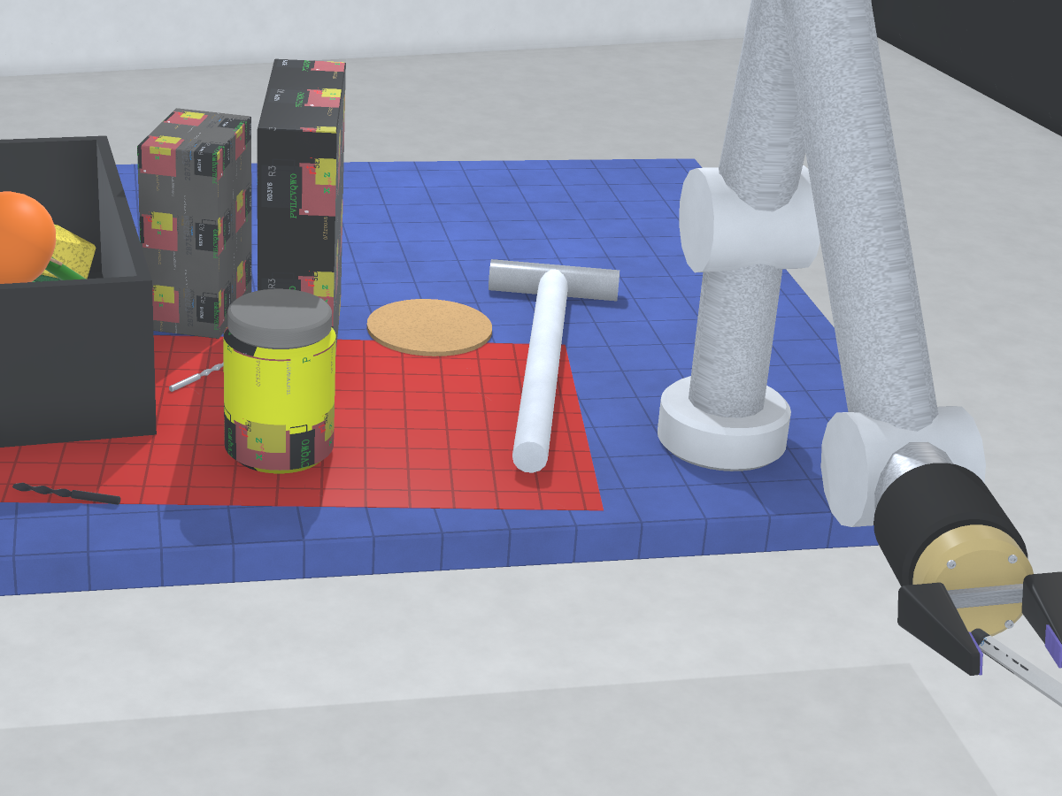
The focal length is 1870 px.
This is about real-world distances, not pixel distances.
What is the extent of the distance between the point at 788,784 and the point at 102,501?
1.325 metres

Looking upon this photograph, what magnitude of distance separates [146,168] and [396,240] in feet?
1.041

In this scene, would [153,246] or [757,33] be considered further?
[153,246]

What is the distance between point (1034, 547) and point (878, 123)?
1.889 meters

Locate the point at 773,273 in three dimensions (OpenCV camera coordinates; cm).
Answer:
(16.8, -8.6, 129.9)

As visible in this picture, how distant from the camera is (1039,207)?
4.287 meters

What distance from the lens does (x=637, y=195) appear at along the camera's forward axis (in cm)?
183.4

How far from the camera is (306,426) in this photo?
1.282m

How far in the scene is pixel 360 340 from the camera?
4.916 ft

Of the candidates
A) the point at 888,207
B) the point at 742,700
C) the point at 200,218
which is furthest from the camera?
the point at 742,700

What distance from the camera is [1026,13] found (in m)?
4.841

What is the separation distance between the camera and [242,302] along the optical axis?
4.201 feet

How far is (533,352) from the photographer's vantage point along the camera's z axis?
4.744ft

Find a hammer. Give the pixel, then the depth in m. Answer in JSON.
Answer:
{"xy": [545, 341], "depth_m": 1.458}

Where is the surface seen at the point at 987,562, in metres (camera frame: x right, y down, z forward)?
(0.249, 0.090, 1.022)

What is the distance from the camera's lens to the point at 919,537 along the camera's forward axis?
104.4cm

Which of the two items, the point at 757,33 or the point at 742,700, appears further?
the point at 742,700

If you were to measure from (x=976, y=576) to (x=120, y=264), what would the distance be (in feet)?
2.281
